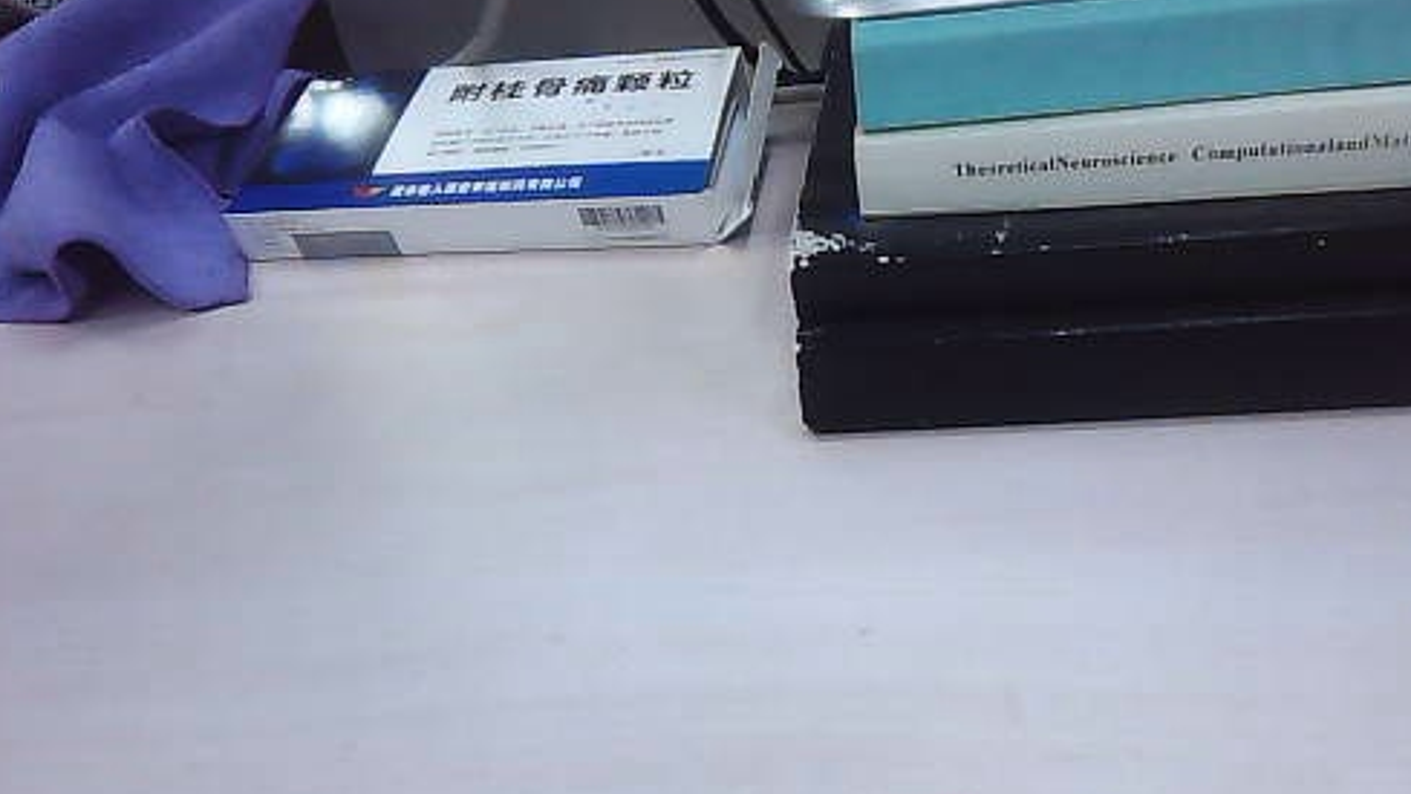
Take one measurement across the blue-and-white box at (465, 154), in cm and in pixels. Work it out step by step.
Physical size ≈ 19.2 cm
Endpoints: (264, 162), (763, 144)
Size in the image = √((763 - 264)² + (162 - 144)²) = 499 px
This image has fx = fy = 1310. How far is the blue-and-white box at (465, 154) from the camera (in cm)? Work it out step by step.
Distance = focal length · physical size / size in the image = 1310 · 19.2 / 499 = 50.4 cm
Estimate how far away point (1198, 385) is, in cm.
35.5
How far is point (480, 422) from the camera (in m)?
0.395
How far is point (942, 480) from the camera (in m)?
0.347
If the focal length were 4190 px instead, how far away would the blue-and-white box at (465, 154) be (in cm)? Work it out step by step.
Distance = focal length · physical size / size in the image = 4190 · 19.2 / 499 = 161.2 cm
